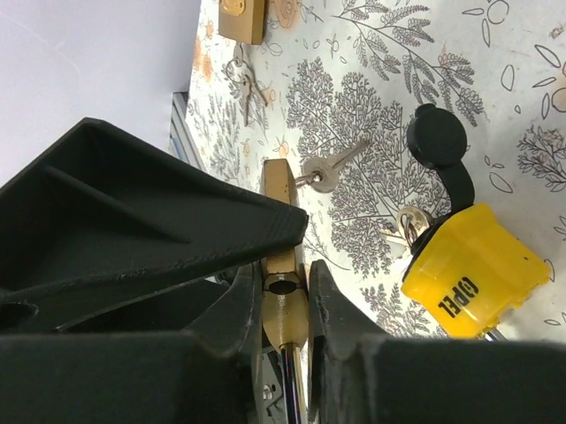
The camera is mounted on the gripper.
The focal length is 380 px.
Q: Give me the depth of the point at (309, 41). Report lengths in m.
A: About 0.239 metres.
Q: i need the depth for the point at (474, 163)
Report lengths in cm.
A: About 15.3 centimetres.
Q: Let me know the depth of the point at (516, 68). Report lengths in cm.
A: About 13.3 centimetres.
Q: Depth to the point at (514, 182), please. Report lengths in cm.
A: About 14.0 centimetres.
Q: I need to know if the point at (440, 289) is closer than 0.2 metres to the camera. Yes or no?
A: Yes.
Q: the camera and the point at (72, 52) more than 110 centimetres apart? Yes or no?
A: No.
